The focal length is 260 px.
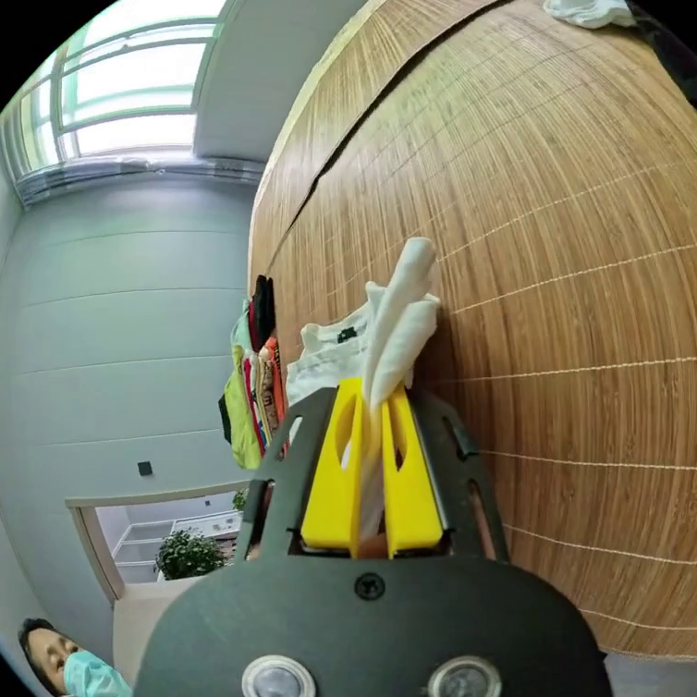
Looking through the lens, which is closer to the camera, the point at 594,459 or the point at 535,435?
the point at 594,459

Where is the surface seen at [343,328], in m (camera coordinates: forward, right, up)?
(0.421, -0.009, 0.033)

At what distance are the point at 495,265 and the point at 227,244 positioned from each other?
2.44 metres

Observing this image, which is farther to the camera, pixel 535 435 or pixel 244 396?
pixel 244 396

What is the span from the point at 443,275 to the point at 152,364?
85.32 inches

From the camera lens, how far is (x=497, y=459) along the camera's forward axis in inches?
7.24

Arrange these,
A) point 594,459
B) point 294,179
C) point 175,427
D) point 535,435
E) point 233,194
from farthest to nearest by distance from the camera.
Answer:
point 233,194 > point 175,427 > point 294,179 > point 535,435 > point 594,459

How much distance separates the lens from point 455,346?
236 millimetres

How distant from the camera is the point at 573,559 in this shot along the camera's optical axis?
0.10 meters

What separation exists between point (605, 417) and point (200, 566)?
3446 mm

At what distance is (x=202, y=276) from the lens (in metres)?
1.99

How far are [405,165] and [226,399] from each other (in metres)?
1.03

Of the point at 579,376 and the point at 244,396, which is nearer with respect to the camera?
the point at 579,376

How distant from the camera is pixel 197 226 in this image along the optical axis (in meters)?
2.01

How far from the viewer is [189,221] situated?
1.97m

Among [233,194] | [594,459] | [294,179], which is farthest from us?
[233,194]

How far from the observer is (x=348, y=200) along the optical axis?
447mm

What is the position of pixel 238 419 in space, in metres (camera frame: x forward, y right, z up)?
(0.880, -0.408, -0.245)

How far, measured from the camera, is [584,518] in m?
0.11

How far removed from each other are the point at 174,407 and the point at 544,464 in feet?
7.21

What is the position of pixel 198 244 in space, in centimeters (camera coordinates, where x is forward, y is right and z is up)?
(199.8, -131.4, 93.8)

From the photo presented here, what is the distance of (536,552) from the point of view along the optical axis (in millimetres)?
130

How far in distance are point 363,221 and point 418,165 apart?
5.23 inches
